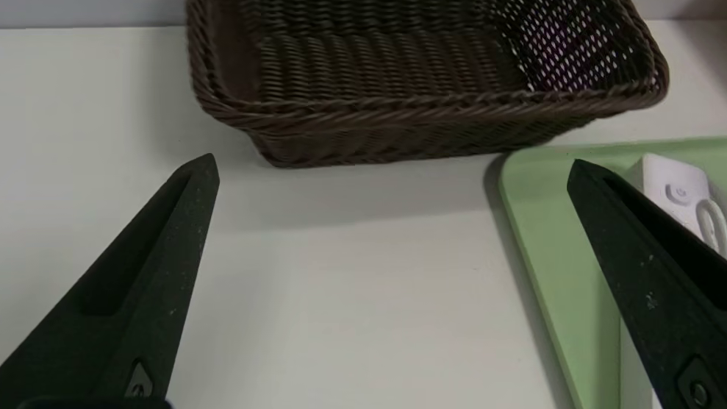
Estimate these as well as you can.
Between the brown basket @ (413, 50) and the spot at pixel (345, 212), which is at greater depth?
The brown basket @ (413, 50)
Find which of the spot at pixel (722, 77) and the spot at pixel (60, 153) lies farther from the camera.
The spot at pixel (722, 77)
Tell me the distance from the viewpoint to the spot at pixel (95, 305).
0.076 metres
